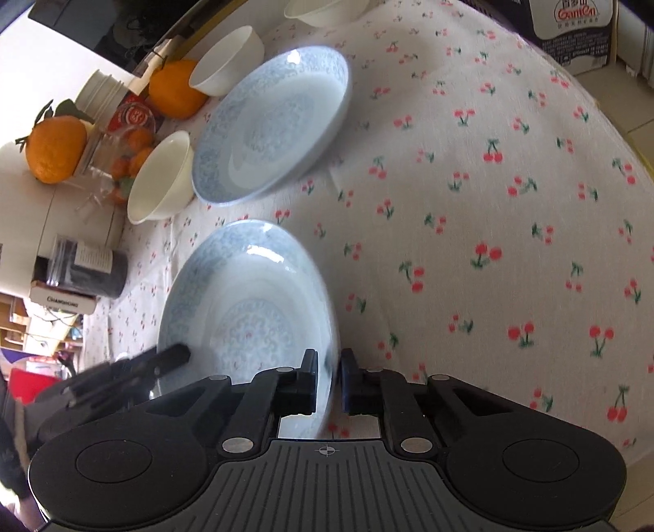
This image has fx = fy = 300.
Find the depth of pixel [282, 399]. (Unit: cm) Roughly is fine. 9 cm
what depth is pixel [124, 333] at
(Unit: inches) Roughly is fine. 14 in
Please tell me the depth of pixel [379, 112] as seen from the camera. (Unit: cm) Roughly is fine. 21 cm
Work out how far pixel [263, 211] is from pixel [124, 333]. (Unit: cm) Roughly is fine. 28 cm
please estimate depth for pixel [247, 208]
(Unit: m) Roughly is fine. 0.26 m
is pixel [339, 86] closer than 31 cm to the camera yes
